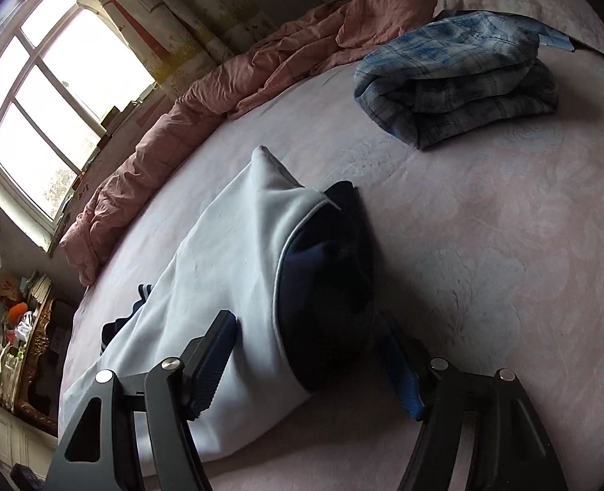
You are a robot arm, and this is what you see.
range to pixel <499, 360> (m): 0.07
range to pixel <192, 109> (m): 0.78
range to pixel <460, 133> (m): 0.15
